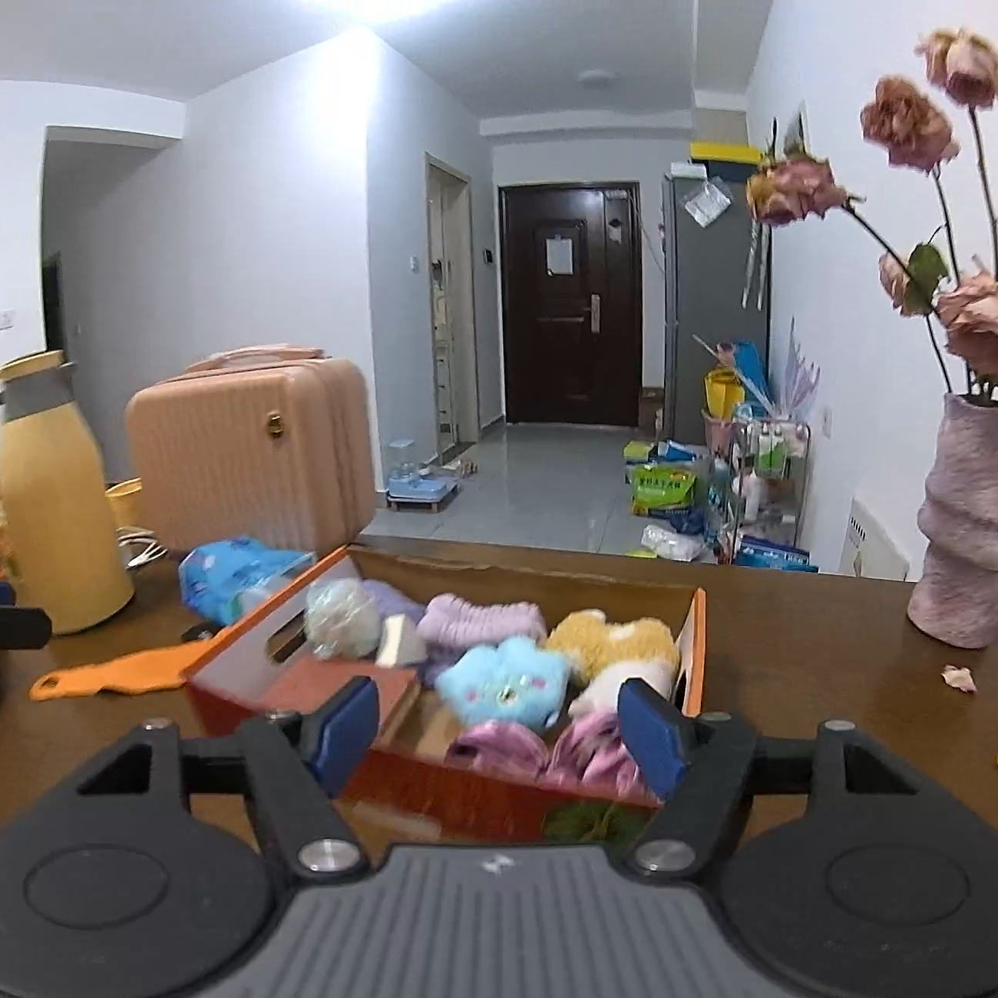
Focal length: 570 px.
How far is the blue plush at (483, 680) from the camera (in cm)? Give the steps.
Real size: about 9.0 cm
Endpoints: (438, 677), (567, 688)
Apparent size = sqrt((567 - 438)^2 + (688 - 677)^2) = 129 px
Depth = focal length * real size / apparent size = 570 * 9.0 / 129 = 39.8 cm
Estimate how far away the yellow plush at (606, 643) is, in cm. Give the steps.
Real size: about 8.5 cm
Endpoints: (556, 652), (671, 633)
Apparent size = sqrt((671 - 556)^2 + (652 - 633)^2) = 117 px
Depth = focal length * real size / apparent size = 570 * 8.5 / 117 = 41.4 cm
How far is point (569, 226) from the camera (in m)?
4.039
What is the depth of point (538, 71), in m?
2.665
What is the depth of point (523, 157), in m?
3.847
